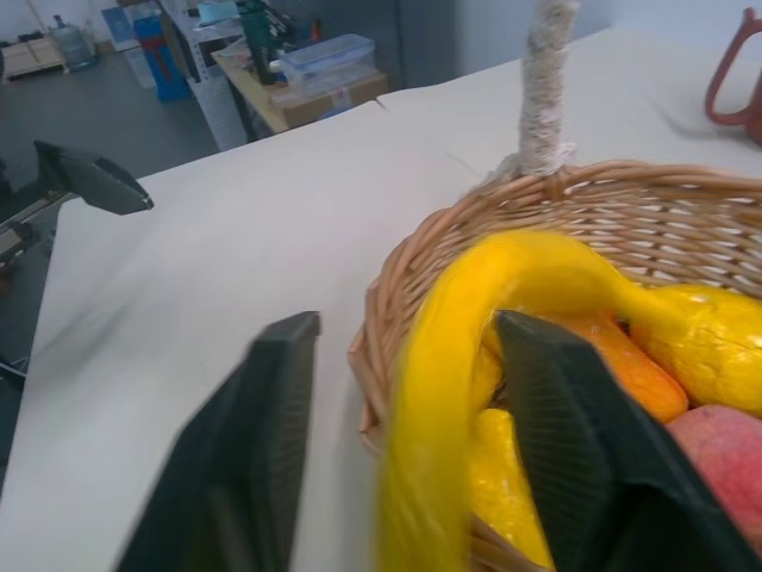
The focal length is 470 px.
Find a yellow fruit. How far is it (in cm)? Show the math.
Pixel: (699, 330)
Opposite edges: (695, 285), (695, 403)
Size in the image = 403 - 285 = 118 px
Physical size: about 5.0 cm
Depth = focal length * physical size / size in the image = 470 * 5.0 / 118 = 19.9 cm
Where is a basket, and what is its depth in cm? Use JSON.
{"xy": [670, 223], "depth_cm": 22.4}
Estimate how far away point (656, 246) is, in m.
0.232
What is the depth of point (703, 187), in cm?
20.7
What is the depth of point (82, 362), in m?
0.315
